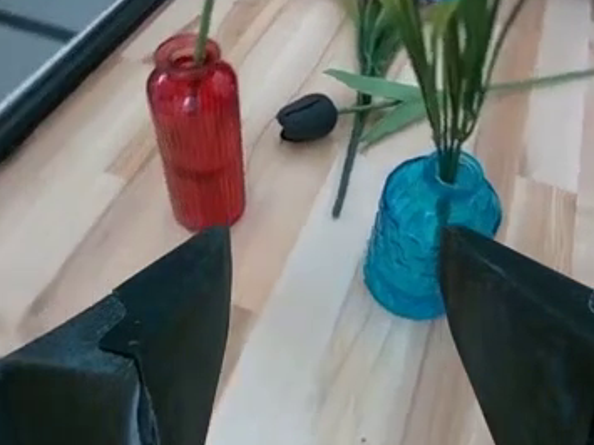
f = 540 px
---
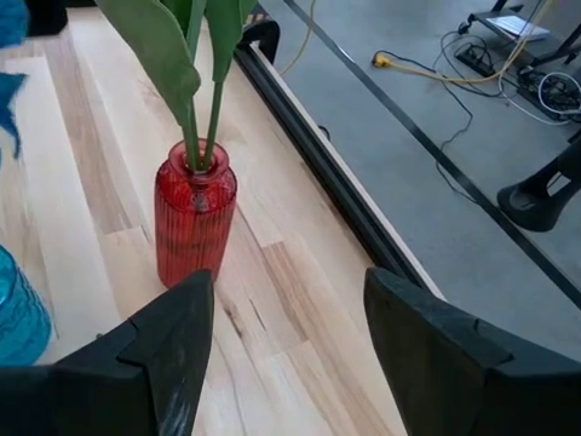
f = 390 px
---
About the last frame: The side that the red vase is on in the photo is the left.
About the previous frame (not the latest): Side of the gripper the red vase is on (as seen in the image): left
